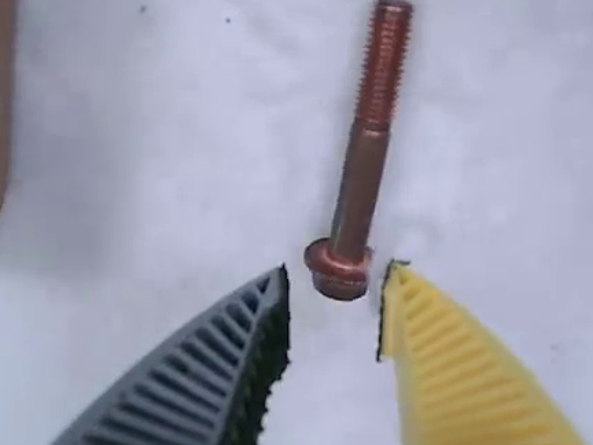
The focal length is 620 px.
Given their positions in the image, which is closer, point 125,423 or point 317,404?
point 125,423

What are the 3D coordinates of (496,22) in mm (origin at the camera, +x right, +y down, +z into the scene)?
(51, -51, 153)

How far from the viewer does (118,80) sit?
0.496ft

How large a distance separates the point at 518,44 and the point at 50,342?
155 millimetres

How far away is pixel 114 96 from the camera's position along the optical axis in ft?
0.50

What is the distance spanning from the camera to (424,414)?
92 mm

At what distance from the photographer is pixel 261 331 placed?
110 mm

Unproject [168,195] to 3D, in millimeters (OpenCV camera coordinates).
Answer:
(-34, -7, 168)

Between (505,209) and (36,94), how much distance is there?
0.13 metres

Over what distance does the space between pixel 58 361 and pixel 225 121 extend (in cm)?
9.0

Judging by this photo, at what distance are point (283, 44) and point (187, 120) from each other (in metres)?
0.03

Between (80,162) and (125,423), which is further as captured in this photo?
(80,162)

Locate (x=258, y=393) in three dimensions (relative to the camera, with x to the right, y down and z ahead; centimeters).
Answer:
(-0.6, 2.8, 10.4)

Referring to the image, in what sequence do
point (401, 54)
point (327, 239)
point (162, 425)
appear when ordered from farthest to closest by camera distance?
point (327, 239) → point (401, 54) → point (162, 425)

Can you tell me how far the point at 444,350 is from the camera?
0.10 meters

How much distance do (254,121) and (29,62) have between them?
0.05 metres

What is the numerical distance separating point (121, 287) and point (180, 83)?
0.207 ft

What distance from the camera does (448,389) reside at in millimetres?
94

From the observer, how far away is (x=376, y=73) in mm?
143

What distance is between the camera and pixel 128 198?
16.7cm

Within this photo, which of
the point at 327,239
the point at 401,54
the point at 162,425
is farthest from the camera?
the point at 327,239

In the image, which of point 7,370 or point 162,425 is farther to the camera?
point 7,370

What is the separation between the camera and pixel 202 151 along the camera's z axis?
0.533 ft
